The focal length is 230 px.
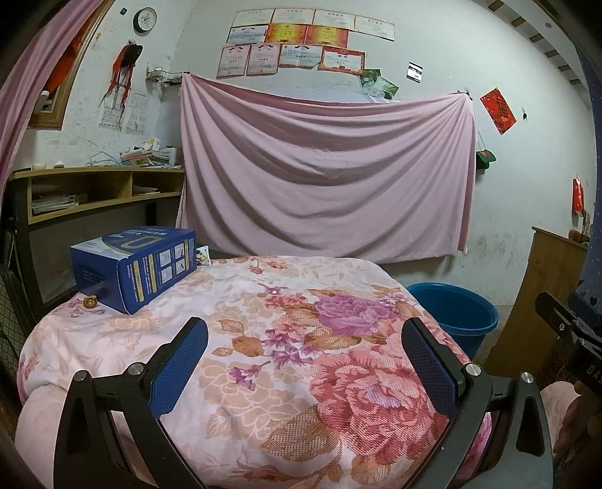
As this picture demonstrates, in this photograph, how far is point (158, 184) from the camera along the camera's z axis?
1.076 metres

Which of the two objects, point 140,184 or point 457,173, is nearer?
point 140,184

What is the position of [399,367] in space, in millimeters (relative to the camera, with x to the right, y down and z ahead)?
(93, 109, 189)

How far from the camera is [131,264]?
21.6cm

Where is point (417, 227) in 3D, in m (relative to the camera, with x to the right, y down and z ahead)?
(0.665, -0.154, 1.218)

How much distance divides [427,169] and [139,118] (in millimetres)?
1761

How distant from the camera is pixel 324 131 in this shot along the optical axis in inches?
43.90

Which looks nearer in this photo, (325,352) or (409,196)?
(325,352)

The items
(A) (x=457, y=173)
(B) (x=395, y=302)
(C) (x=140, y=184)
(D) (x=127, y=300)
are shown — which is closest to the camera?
(D) (x=127, y=300)

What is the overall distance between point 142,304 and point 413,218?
1.312m

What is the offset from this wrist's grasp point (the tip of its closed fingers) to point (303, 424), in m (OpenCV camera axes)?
(0.001, 0.082, -0.004)

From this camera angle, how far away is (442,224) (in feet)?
3.953

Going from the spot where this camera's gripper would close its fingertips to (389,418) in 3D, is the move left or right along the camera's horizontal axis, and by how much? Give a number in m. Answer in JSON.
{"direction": "right", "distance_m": 0.066}

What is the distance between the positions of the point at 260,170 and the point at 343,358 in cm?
116.4

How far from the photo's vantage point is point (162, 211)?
4.317 ft

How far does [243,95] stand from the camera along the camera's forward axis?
3.480 feet

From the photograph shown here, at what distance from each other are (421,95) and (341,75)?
0.525 metres

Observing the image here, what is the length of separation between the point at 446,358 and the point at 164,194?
4.118 ft

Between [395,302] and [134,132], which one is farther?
[134,132]

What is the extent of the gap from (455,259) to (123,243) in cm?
167.9

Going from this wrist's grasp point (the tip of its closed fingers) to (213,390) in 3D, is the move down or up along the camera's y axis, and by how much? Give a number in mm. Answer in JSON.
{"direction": "down", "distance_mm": 71}

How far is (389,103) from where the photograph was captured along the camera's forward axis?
3.480 feet

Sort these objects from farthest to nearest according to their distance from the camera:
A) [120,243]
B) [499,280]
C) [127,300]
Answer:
[499,280]
[120,243]
[127,300]

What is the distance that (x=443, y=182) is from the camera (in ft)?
3.751

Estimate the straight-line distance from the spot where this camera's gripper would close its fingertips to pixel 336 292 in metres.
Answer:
0.249

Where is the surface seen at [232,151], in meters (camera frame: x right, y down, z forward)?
(-0.384, -0.565, 1.146)

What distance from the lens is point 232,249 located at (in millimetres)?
1242
